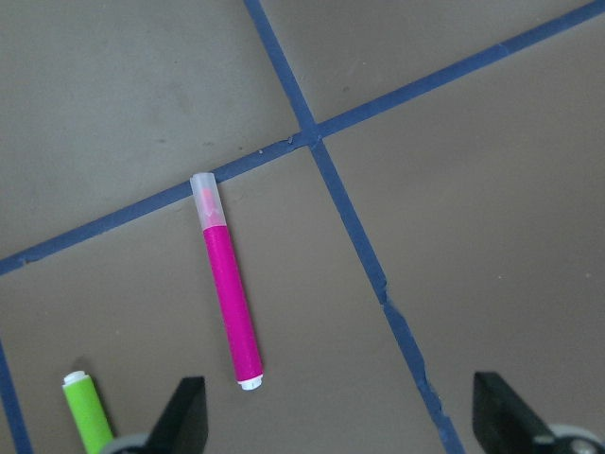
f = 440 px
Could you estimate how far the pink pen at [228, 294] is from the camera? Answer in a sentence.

Along the camera's viewing axis, the pink pen at [228, 294] is 26.4 cm out.

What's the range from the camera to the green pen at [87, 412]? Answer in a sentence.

The z-distance from the camera to the green pen at [87, 412] is 25.9 cm.

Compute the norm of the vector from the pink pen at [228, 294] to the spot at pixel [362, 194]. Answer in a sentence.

The distance separating the pink pen at [228, 294] and the spot at pixel [362, 194] is roughly 10.3 cm.

